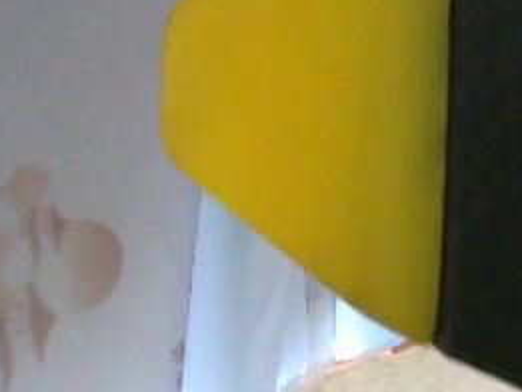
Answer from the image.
the surface at (x=171, y=253) range from camera: 11.7 cm
camera-to-surface at (x=33, y=133) distance: 10.3 cm
camera range gap the surface at (x=336, y=357) over the surface at (x=458, y=332): 10.7 cm
distance from camera to the surface at (x=197, y=367): 12.5 cm
depth at the surface at (x=103, y=372): 11.4 cm
camera-to-surface at (x=80, y=305) distance: 11.0 cm
